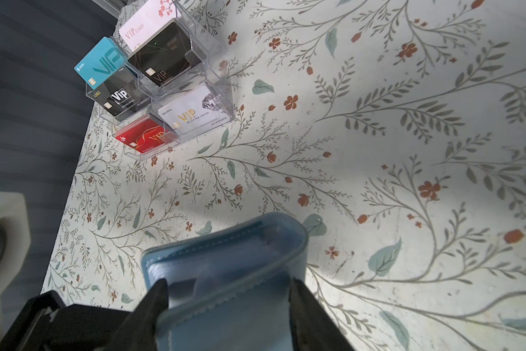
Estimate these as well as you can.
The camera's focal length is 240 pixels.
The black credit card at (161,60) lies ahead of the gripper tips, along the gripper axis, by 25.1 centimeters.
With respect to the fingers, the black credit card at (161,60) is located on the left.
